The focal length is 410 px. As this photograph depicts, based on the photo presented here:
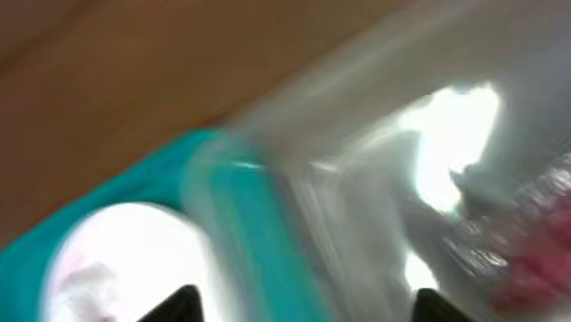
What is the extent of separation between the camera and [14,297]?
0.376m

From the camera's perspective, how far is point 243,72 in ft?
0.970

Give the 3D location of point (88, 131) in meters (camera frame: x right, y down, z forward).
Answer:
(-0.166, -0.025, 0.354)

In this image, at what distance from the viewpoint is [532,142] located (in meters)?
0.213

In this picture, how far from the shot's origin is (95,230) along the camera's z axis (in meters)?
0.315

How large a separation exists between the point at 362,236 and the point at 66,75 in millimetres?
293

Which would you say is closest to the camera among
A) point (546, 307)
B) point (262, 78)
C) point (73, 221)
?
point (546, 307)

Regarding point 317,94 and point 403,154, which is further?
point 317,94

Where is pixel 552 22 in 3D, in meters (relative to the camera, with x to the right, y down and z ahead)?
(0.144, -0.075, 0.211)

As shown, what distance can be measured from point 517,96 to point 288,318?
194 mm

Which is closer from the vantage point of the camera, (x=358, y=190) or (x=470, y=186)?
(x=470, y=186)

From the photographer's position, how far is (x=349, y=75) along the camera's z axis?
0.264 meters

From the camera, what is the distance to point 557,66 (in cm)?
21.0

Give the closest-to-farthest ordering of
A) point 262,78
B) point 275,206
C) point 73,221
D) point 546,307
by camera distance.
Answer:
1. point 546,307
2. point 275,206
3. point 262,78
4. point 73,221

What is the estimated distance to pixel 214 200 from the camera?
28.7cm

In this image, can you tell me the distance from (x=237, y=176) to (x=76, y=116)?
17.5 cm

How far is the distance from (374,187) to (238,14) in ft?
0.525

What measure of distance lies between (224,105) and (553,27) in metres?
0.211

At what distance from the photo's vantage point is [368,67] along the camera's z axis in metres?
0.259

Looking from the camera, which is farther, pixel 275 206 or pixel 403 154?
pixel 275 206

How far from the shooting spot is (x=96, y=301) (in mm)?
323

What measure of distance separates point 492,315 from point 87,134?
33.0cm

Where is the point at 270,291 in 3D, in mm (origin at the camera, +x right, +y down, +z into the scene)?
(-10, 87, 274)
